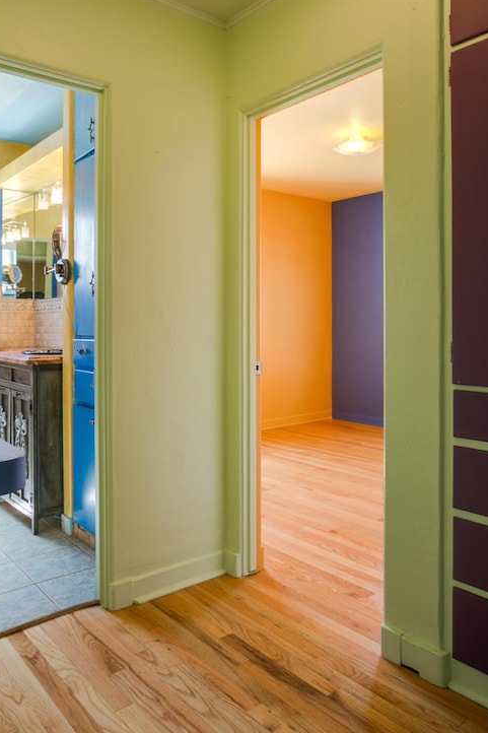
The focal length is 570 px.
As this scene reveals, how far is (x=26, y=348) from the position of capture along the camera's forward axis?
4.63 meters

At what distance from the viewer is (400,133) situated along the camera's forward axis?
192cm

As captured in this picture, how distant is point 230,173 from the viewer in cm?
269

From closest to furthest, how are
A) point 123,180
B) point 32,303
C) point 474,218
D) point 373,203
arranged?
point 474,218 → point 123,180 → point 32,303 → point 373,203

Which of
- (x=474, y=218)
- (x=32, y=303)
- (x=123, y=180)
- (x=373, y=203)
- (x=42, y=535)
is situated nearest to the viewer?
(x=474, y=218)

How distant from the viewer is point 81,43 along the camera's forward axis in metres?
2.25

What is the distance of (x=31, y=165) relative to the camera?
13.7 ft

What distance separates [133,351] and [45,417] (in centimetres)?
119

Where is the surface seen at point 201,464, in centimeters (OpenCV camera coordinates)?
(-20, 46, 274)

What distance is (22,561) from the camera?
3006 mm

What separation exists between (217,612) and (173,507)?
18.8 inches

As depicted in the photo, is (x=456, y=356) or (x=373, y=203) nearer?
(x=456, y=356)

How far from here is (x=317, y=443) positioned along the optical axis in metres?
5.75

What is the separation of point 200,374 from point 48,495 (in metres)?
1.37

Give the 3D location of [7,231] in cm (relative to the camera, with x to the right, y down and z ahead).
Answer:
(-199, -114, 480)

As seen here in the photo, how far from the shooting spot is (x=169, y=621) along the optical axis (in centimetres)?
239

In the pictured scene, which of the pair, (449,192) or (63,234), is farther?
(63,234)

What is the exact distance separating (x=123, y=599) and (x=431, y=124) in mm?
2223

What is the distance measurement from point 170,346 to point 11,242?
2820 mm

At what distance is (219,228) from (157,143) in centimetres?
49

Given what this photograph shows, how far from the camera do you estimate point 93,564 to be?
297 centimetres

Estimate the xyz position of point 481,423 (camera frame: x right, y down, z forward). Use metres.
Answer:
(0.75, 0.18, 1.78)
